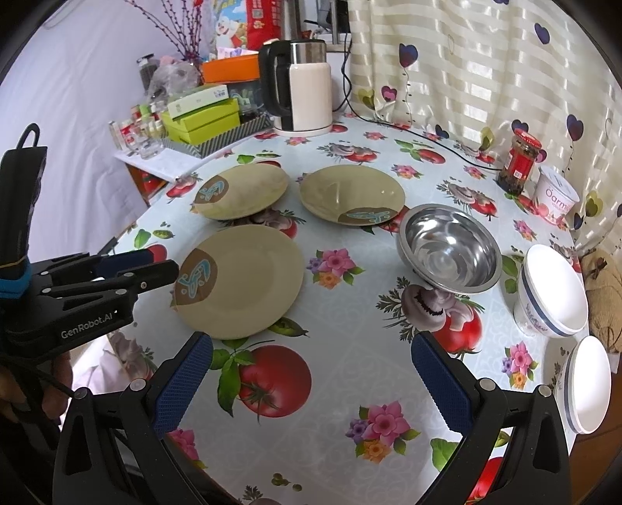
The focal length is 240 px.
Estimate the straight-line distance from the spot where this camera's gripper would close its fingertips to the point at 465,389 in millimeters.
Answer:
86

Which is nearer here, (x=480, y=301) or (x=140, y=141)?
(x=480, y=301)

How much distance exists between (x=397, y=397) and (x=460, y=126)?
0.606m

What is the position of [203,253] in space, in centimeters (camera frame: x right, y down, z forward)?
(-13.2, -1.4, 27.5)

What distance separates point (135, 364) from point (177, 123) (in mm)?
554

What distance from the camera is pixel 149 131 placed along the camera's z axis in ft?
1.740

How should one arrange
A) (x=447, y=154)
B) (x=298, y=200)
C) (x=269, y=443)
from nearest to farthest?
(x=269, y=443) < (x=298, y=200) < (x=447, y=154)

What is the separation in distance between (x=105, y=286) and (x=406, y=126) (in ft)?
2.280

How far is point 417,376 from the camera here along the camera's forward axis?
183 millimetres

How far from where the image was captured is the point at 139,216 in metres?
0.974

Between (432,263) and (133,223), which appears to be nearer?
(432,263)

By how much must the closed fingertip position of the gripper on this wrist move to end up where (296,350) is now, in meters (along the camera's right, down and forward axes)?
(-0.014, 0.042, 0.079)

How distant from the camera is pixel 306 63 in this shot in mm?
368

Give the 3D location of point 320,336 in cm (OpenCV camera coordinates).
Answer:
(0.9, 6.7, 21.6)

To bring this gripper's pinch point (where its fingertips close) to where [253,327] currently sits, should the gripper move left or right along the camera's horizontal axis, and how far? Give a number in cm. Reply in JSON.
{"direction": "left", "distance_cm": 5.4}

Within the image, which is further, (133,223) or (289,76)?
(289,76)

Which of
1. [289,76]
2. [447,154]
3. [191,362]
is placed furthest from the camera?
[447,154]

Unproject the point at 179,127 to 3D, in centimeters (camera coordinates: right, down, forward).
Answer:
(-32.5, -34.3, 46.1)

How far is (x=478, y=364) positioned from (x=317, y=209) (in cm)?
26.4

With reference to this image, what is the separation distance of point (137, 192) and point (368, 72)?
3.627ft

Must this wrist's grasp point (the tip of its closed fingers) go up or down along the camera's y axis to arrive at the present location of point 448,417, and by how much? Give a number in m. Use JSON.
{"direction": "down", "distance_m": 0.021}

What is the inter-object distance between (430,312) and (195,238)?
1.016 feet

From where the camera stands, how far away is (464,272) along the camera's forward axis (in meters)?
0.244

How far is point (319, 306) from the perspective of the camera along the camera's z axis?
23.5cm

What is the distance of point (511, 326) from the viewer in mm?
195

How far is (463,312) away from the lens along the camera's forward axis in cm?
21.5

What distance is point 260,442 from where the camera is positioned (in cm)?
15.7
